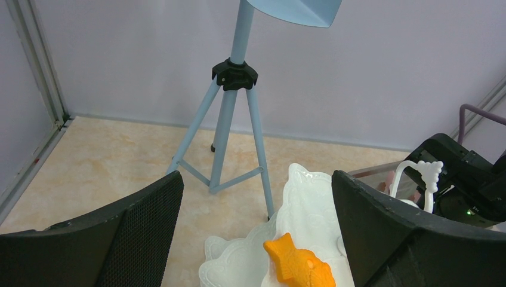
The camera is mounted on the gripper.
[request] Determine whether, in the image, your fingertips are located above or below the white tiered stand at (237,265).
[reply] In the image, the fingertips are above the white tiered stand at (237,265).
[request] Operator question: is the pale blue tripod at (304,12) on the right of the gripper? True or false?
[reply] True.
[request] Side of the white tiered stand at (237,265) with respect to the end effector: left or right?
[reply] Left!
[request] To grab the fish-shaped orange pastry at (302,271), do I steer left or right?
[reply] right
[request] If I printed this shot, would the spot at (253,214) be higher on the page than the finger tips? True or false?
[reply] False.
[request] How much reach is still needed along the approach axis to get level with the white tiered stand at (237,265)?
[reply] 0.008 m more.
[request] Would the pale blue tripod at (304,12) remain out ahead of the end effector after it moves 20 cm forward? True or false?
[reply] False.
